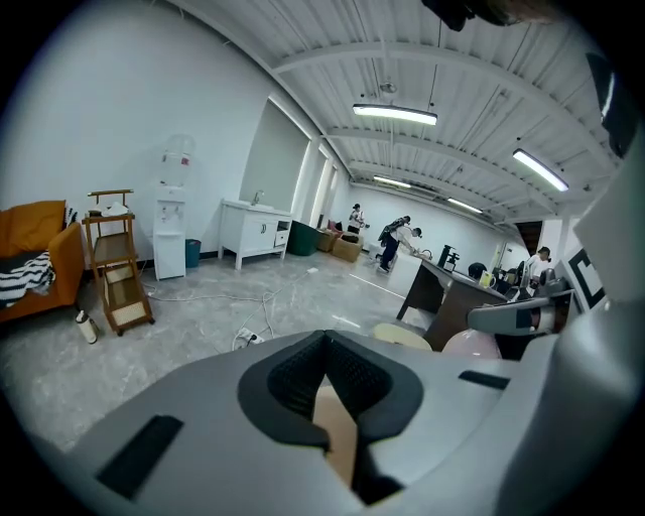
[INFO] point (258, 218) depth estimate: 176 centimeters
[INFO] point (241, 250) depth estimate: 168 centimeters
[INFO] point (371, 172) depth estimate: 447 centimeters
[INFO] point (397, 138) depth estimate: 229 centimeters
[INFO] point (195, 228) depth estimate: 147 centimeters
